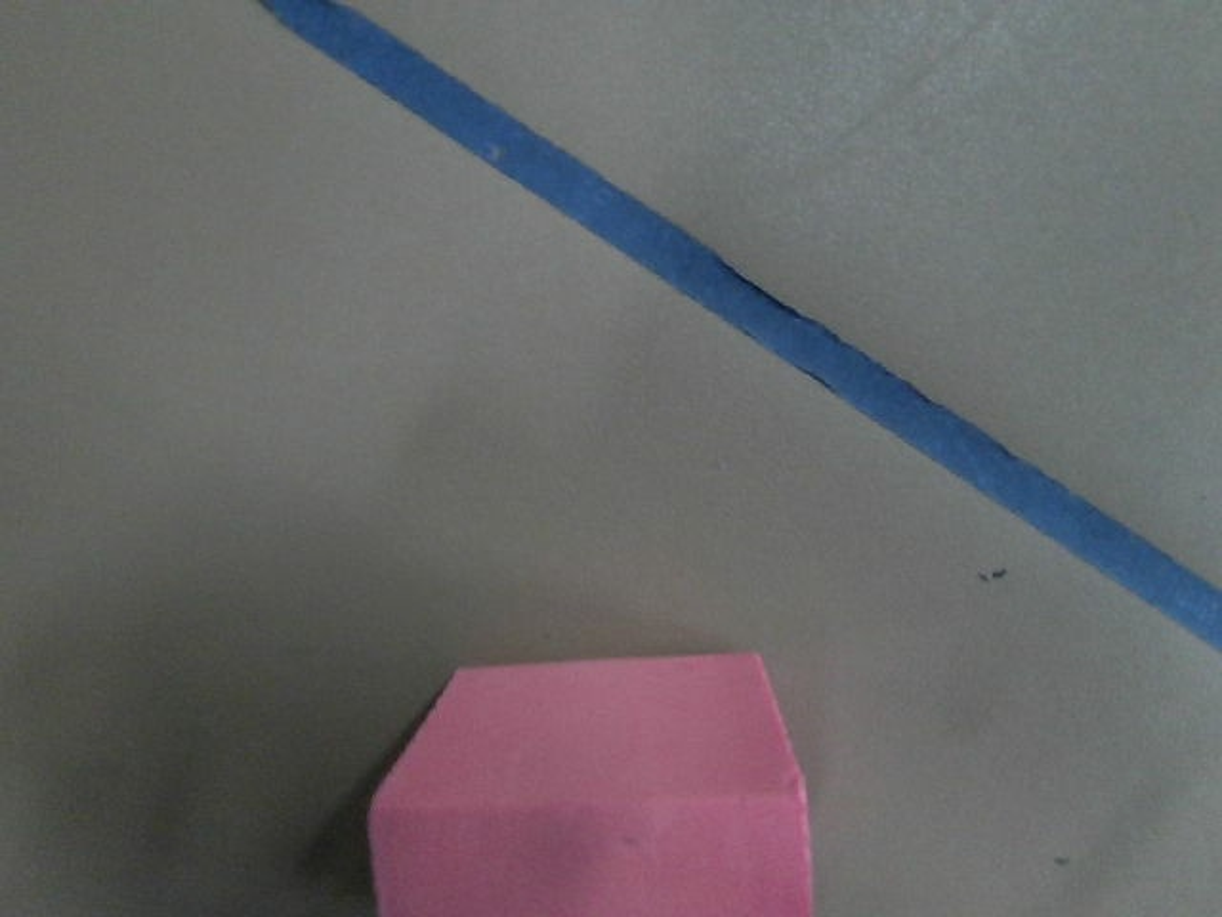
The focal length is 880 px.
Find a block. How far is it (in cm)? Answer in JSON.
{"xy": [604, 788], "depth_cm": 12.9}
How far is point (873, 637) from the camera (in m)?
0.181
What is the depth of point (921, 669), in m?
0.182
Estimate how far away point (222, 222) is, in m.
0.173
